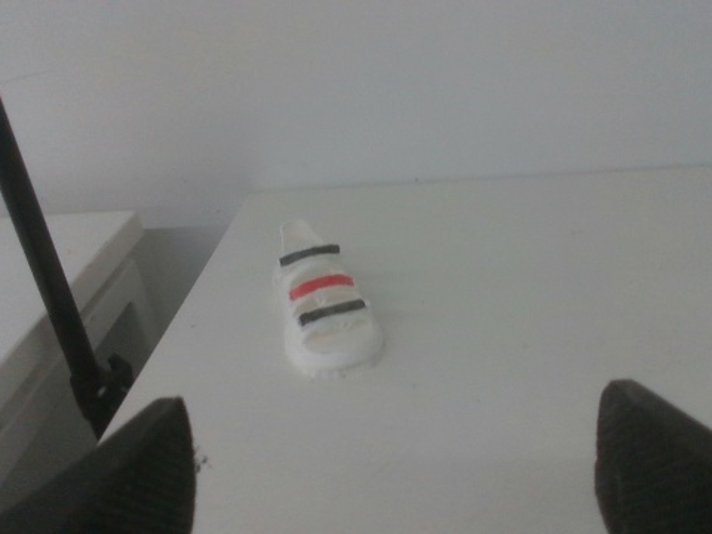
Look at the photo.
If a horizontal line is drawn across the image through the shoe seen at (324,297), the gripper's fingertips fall below it.
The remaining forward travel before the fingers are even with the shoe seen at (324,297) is 27.7 cm.
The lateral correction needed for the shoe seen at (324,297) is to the left.
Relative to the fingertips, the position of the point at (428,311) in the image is higher.
